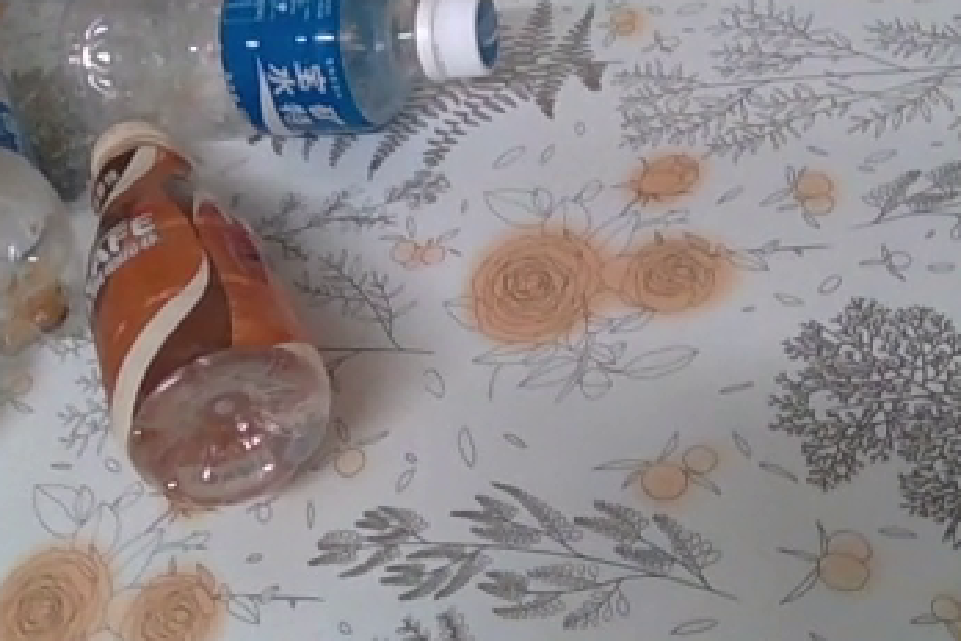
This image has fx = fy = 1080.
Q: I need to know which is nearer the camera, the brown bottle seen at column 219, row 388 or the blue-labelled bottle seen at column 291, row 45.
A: the brown bottle
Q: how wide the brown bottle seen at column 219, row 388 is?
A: 5.2 cm
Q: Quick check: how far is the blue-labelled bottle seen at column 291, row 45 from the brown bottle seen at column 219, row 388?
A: 13.4 cm
